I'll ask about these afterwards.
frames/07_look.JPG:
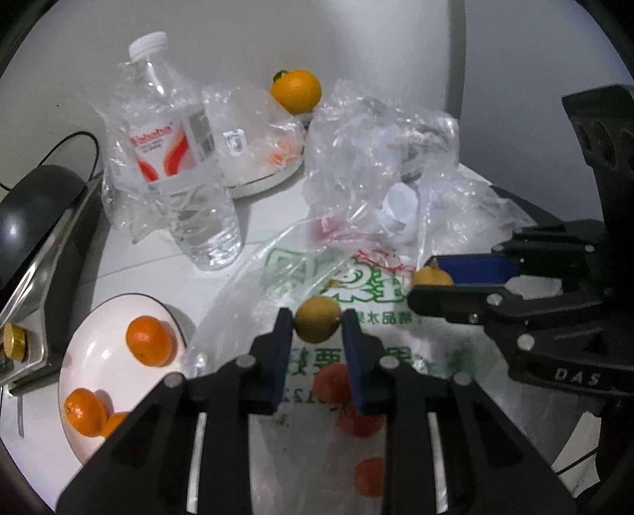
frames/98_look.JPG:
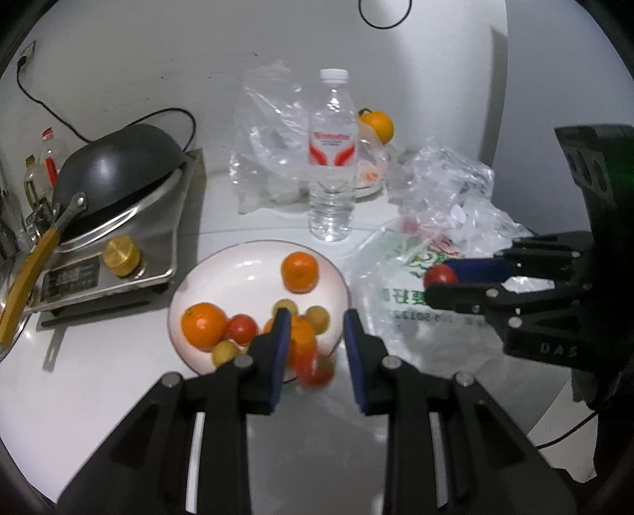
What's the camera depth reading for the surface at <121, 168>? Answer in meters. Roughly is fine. ~0.26 meters.
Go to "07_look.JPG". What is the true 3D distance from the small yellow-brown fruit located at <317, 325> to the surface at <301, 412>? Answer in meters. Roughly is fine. ~0.07 meters.
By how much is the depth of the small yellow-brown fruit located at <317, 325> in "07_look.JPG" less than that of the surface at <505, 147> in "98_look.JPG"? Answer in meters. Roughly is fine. 0.36 meters.
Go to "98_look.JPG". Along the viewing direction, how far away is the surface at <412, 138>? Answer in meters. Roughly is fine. ~0.66 meters.
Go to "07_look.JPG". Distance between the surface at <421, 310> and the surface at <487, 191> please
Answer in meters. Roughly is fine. ~0.17 meters.
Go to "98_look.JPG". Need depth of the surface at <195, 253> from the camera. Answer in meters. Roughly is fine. ~0.32 meters.
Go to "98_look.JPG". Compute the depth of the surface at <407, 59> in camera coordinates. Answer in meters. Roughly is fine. ~0.48 meters.
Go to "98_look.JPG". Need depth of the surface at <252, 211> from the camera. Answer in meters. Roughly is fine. ~0.41 meters.
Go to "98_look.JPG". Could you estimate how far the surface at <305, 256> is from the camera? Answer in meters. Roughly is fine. ~0.24 meters.
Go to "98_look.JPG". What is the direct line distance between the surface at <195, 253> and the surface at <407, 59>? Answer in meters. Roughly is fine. ~0.72 meters.
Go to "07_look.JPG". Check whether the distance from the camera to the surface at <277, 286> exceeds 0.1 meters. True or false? True.
